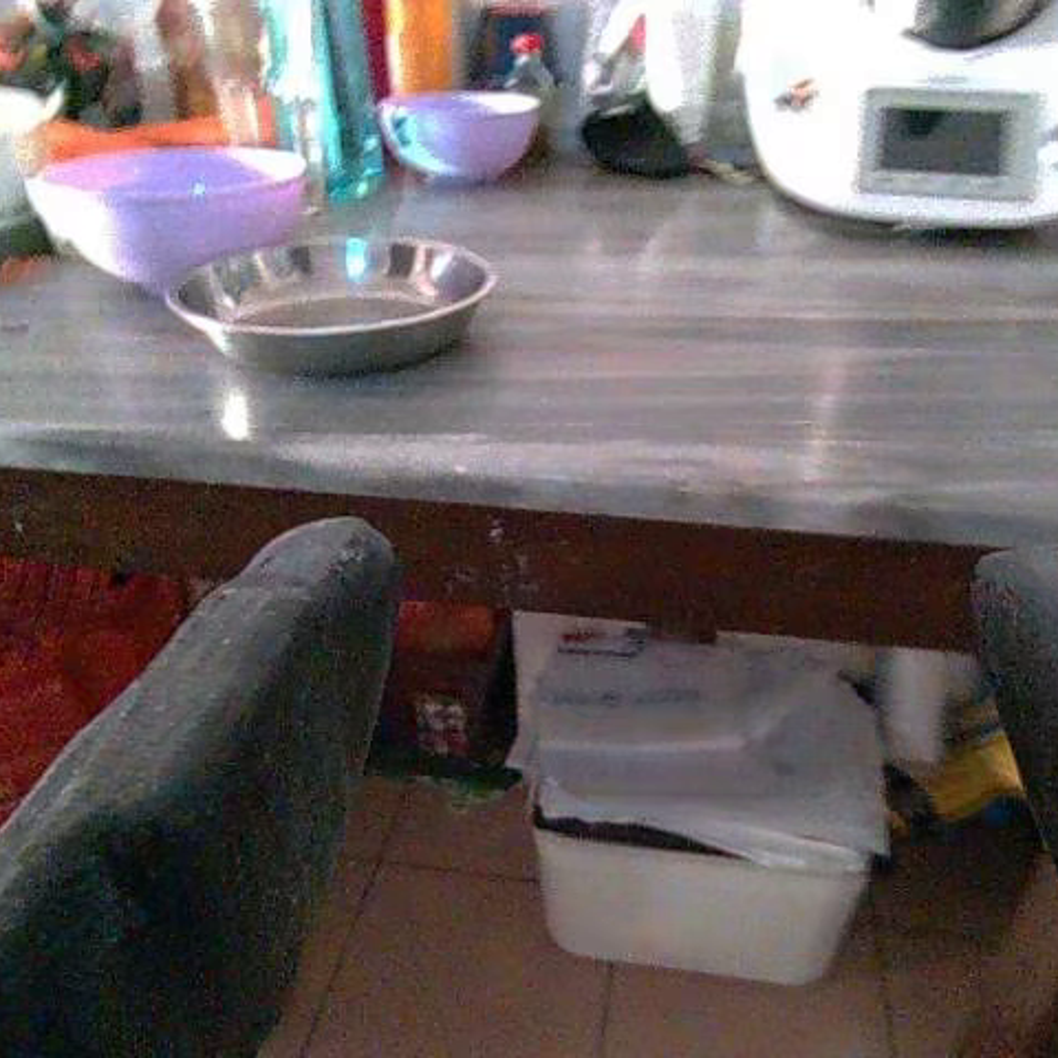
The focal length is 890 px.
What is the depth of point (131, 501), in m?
0.36
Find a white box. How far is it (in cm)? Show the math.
Position in the image: (704, 913)
Edge pixels: (542, 896), (850, 920)
Size in the image = √((850 − 542)² + (920 − 896)²) = 309 px
Physical size ≈ 29.5 cm
Distance from the camera = focal length × physical size ÷ size in the image = 890 × 29.5 ÷ 309 = 85.0 cm
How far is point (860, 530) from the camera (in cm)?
31.4
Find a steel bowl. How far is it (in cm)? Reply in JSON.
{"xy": [320, 307], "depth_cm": 47.3}
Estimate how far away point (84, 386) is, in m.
0.40
